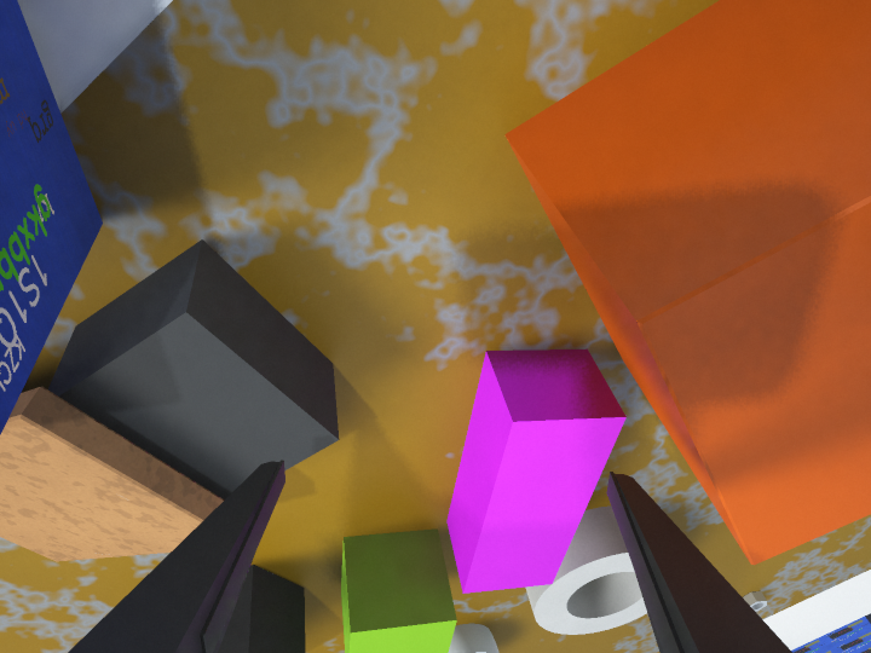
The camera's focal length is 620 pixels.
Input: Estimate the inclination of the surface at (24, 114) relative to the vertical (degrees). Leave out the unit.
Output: 0
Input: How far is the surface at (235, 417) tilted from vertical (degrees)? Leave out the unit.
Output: 90
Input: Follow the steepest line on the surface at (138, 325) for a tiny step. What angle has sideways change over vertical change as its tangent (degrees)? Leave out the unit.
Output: 0
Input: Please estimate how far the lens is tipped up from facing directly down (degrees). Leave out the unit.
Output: 40
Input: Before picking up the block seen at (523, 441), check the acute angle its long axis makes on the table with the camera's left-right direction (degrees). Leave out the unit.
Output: 82
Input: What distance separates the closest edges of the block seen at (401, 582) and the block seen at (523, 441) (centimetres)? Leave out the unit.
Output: 0.5
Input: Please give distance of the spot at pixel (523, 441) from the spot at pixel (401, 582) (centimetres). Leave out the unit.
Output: 7.8
